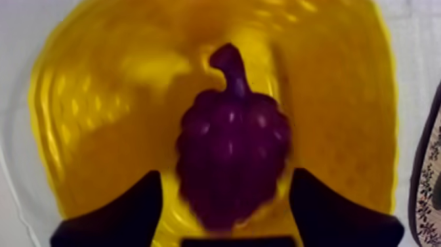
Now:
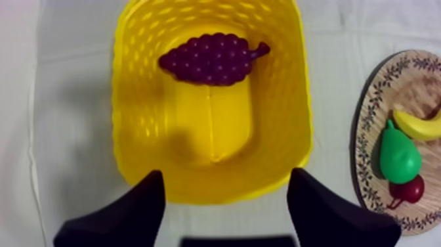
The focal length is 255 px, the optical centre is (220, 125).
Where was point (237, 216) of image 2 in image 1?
out of view
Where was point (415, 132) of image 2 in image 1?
out of view
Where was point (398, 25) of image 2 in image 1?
out of view
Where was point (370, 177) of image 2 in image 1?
[429, 212]
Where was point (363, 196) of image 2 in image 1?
[418, 233]
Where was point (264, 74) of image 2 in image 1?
[305, 108]
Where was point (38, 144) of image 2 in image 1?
[26, 209]
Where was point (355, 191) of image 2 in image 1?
[409, 226]
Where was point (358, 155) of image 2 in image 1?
[420, 191]
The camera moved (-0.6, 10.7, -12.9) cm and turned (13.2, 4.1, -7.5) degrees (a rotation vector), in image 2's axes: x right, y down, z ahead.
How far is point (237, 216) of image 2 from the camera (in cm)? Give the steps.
In image 1: out of view, so can't triangulate
Estimated depth ~ 34.2 cm
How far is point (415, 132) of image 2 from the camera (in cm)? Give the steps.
In image 1: out of view, so can't triangulate
Estimated depth ~ 30.6 cm
